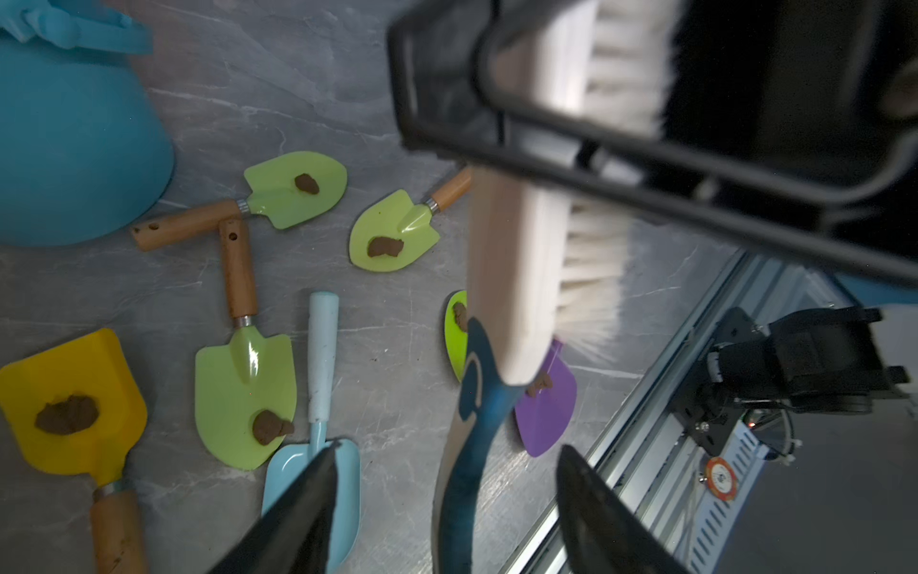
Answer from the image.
Moving your eyes downward from the top of the picture, which do you hit first: the blue-and-white brush handle @ 489,399 or the white-bristled brush @ 546,237?
the white-bristled brush
If this picture were rotated 90 degrees counterclockwise, which of the blue-and-white brush handle @ 489,399 or the white-bristled brush @ 546,237 would be further left?
the white-bristled brush
